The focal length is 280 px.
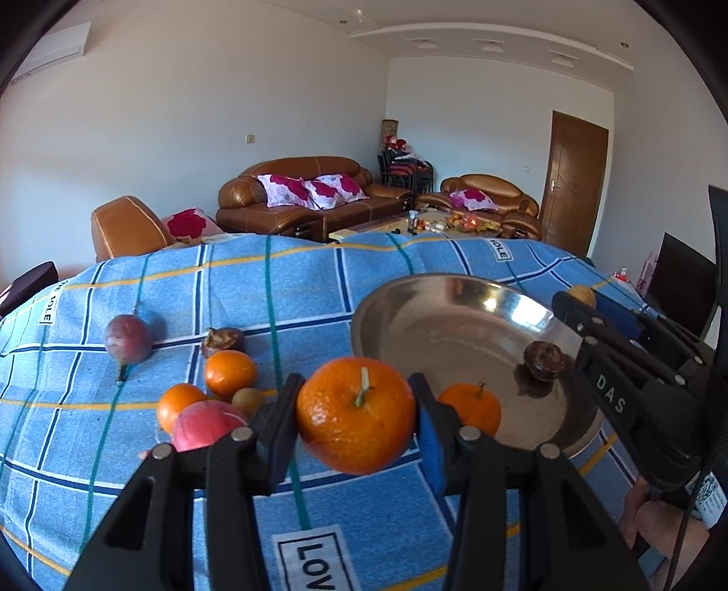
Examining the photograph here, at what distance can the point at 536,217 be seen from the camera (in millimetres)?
2917

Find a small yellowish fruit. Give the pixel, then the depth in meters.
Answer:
[248, 399], 0.170 meters

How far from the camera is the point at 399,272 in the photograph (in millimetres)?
304

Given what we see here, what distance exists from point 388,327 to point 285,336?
97 mm

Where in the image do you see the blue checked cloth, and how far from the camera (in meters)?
(227, 281), 0.267 meters

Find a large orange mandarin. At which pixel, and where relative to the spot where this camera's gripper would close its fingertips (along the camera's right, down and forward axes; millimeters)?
(356, 413), offset (0, -1, -43)

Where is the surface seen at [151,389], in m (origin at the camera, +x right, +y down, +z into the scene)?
(-0.177, 0.068, 0.186)

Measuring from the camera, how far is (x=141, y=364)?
207 millimetres

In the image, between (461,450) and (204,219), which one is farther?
(204,219)

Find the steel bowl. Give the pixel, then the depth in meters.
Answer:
[401, 300], 0.275 meters

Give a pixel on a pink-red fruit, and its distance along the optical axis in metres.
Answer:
(207, 428), 0.118 metres

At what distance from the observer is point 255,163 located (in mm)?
2409

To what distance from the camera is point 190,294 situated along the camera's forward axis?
25.6cm

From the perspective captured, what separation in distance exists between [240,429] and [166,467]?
0.027 m

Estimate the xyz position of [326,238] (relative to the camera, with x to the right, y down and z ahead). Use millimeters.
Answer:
(-240, -585, 2199)

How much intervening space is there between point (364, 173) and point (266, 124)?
1.513 metres

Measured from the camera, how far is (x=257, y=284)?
0.271m

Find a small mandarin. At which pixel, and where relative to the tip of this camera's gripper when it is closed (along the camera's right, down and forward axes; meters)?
(470, 408), offset (0.069, 0.023, 0.019)

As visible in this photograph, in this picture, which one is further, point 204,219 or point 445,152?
point 445,152

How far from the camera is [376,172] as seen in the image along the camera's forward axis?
394.6cm

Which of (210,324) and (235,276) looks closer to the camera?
(210,324)

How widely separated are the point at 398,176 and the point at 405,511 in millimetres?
3998

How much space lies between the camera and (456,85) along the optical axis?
291.7cm
